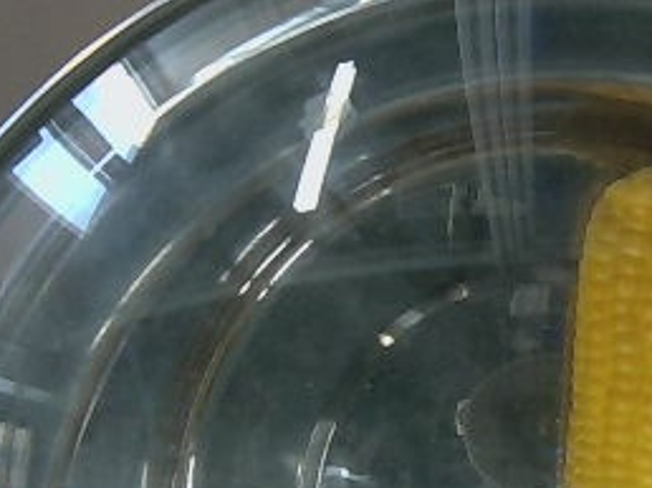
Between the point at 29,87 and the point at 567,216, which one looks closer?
the point at 567,216

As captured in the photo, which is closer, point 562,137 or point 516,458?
point 562,137

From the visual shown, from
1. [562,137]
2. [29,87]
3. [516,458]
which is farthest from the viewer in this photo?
[29,87]

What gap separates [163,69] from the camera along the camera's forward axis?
0.201 m

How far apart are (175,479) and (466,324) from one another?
3.17 inches

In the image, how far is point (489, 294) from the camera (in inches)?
11.39

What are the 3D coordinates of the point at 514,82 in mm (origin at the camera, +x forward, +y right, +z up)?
(222, 36, 31)

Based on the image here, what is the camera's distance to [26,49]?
358mm

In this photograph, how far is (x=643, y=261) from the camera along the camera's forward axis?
0.243 metres

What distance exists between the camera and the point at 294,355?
27.7 centimetres

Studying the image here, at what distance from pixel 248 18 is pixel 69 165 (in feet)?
0.126

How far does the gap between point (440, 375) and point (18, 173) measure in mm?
131

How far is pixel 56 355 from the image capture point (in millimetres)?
220

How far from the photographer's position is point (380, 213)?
10.21 inches

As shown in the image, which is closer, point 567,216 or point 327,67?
point 327,67

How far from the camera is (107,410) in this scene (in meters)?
0.235

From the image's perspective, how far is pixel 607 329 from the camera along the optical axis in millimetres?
248

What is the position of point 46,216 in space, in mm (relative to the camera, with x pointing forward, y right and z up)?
(206, -46, 4)

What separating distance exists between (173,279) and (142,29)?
5.6 centimetres

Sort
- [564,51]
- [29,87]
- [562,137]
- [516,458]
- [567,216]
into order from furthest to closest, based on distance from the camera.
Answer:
[29,87] → [516,458] → [567,216] → [562,137] → [564,51]

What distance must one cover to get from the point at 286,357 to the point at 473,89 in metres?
0.085

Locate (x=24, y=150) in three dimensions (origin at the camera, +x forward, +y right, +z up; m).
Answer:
(0.196, -0.047, 0.015)

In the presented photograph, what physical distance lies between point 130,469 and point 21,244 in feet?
0.208
